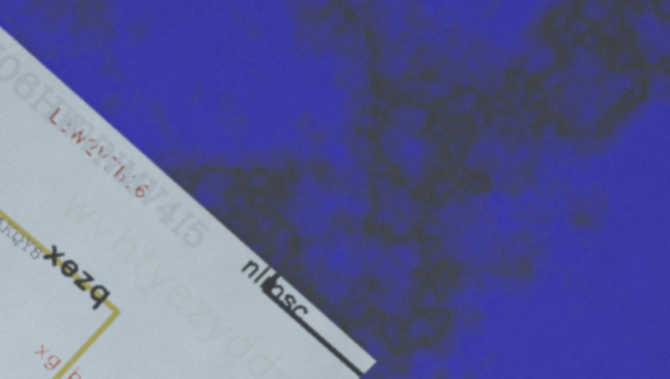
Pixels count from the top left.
Question: I need the actual distance from point [165, 195] to point [189, 245], not the on-screen one.
Answer: 0.5 inches.

Question: Estimate the distance between the camera and point [189, 245].
Answer: 6.4 inches.

Question: Next, the distance between point [187, 11] and point [247, 333].
Answer: 2.8 inches.

Question: depth of point [165, 195]
Answer: 6.3 inches.

